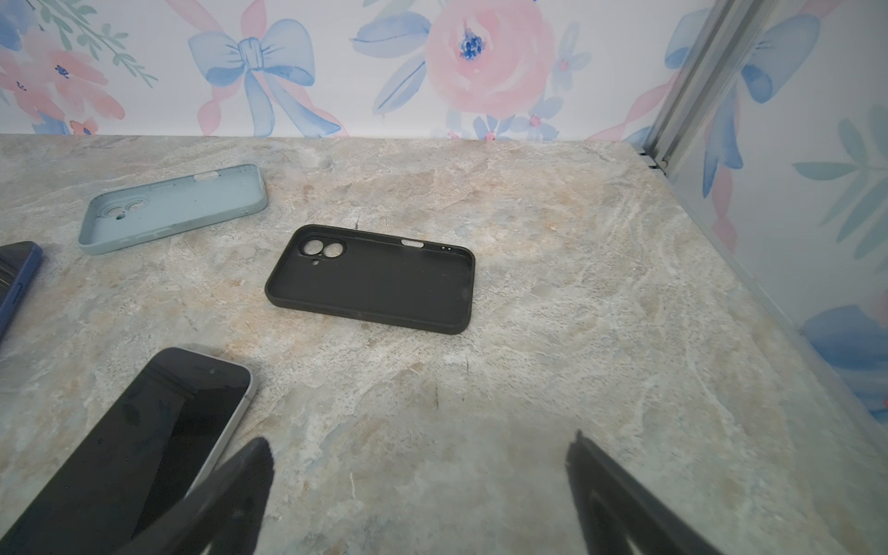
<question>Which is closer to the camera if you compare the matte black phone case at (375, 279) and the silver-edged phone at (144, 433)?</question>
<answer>The silver-edged phone is nearer the lens.</answer>
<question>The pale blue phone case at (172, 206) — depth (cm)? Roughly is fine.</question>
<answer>The pale blue phone case at (172, 206) sits about 30 centimetres away.</answer>
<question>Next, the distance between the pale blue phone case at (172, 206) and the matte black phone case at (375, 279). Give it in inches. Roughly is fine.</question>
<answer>Close to 9 inches.</answer>
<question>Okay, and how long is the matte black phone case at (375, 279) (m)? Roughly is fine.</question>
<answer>close to 0.16 metres</answer>
